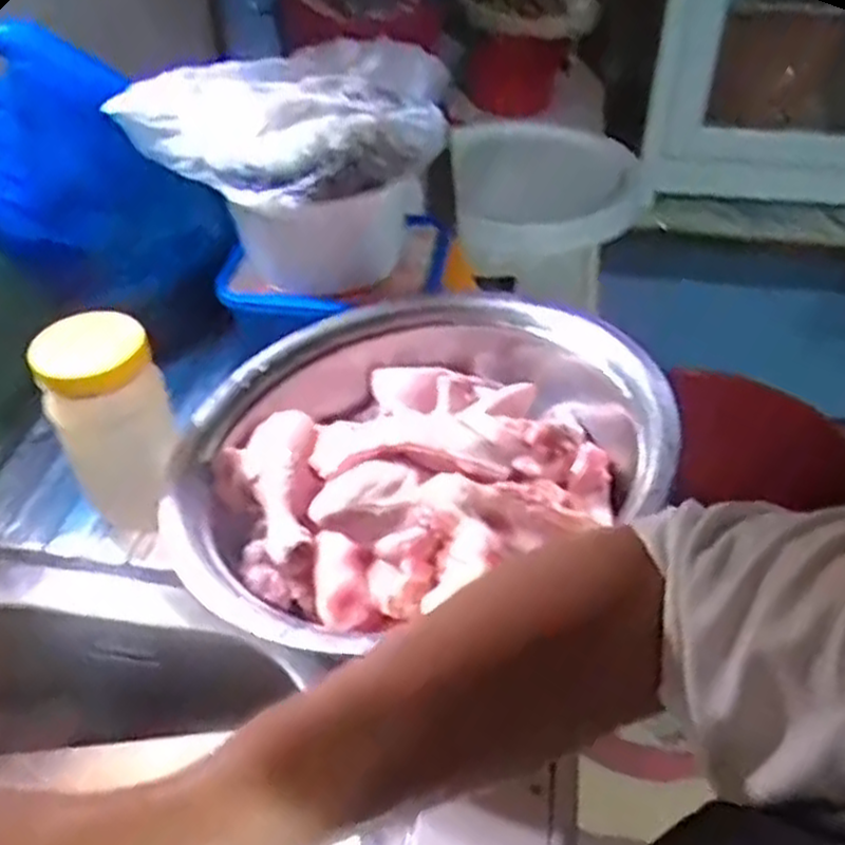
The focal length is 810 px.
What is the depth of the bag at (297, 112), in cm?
68.1
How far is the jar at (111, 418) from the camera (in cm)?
58.0
